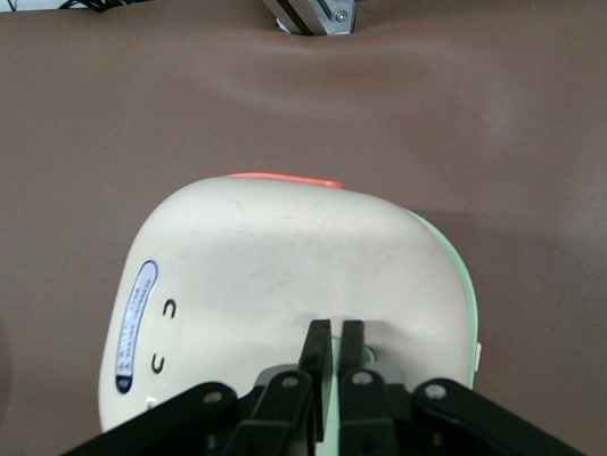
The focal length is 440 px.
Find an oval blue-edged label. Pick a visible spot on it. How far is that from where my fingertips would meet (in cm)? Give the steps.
Where the fingertips would meet: pixel (340, 334), depth ≈ 15.5 cm
Oval blue-edged label: pixel (147, 278), depth ≈ 18.7 cm
Ahead = object depth - fingertip depth = 18.7 - 15.5 = 3.2 cm
Right of the fingertips ≈ -8.5 cm
Down from the fingertips ≈ -1.2 cm
Straight-line distance = √(ahead² + right² + down²) = √(3.2² + (-8.5)² + (-1.2)²) = 9.2 cm
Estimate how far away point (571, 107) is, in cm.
36.8
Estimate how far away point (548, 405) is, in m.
0.333
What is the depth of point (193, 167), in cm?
45.1
